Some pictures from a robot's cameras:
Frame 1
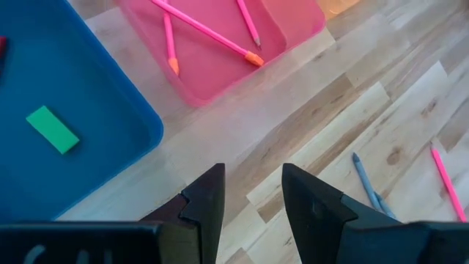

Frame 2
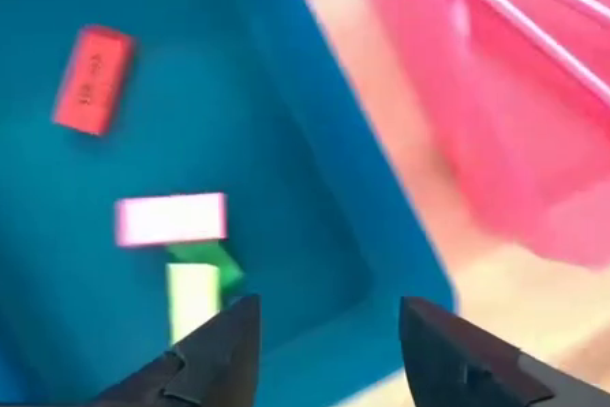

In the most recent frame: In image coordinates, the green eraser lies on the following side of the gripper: left.
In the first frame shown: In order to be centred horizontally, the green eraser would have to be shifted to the right.
